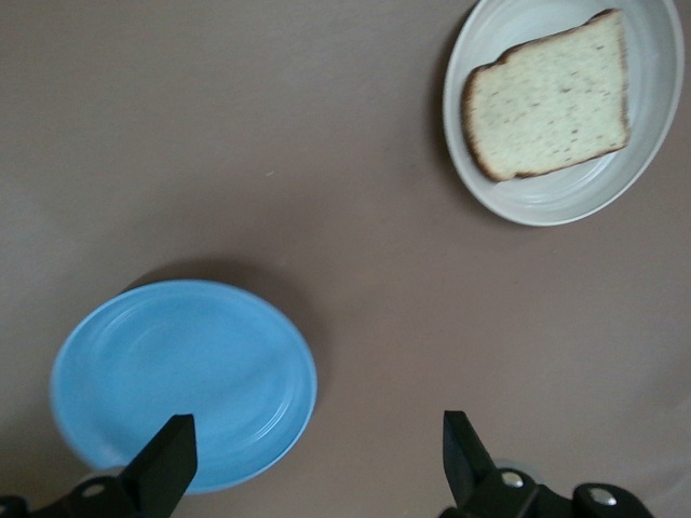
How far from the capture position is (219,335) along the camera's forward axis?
13.29 inches

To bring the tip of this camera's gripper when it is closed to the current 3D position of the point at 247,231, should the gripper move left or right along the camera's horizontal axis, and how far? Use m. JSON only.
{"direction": "left", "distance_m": 0.068}

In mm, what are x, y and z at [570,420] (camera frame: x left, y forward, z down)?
(-245, 458, 173)

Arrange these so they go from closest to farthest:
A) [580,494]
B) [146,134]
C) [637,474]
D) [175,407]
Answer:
[580,494], [146,134], [175,407], [637,474]

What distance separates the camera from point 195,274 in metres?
0.329

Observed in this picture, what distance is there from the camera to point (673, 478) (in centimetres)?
52.2

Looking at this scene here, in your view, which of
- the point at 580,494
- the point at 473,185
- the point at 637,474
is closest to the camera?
the point at 580,494

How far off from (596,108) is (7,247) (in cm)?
46.0

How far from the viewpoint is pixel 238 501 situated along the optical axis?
406mm

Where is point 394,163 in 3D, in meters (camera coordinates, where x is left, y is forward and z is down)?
(-0.036, 0.333, -0.079)

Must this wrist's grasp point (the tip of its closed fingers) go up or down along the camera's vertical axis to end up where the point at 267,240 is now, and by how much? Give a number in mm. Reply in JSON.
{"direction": "up", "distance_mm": 81}

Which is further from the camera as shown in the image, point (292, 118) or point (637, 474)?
point (637, 474)

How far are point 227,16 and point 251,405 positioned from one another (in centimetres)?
30.3

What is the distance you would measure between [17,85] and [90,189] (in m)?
0.074

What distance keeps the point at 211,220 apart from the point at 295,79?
0.398 ft

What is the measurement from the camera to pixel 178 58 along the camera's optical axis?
0.282 m

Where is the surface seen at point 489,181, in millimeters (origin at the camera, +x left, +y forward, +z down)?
(-114, 338, -66)

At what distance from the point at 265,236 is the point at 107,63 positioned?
0.156m

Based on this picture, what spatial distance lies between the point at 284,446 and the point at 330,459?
0.205 ft

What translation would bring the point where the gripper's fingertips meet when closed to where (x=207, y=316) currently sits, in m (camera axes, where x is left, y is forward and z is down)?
(0.101, 0.166, -0.020)

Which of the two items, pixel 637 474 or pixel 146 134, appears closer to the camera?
pixel 146 134

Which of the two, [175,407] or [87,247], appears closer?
[87,247]

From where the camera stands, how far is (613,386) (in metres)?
0.454

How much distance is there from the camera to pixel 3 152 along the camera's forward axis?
0.279 m

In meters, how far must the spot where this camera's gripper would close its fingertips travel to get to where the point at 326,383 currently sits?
0.224

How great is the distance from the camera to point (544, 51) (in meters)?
0.313

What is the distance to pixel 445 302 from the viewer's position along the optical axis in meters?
0.381
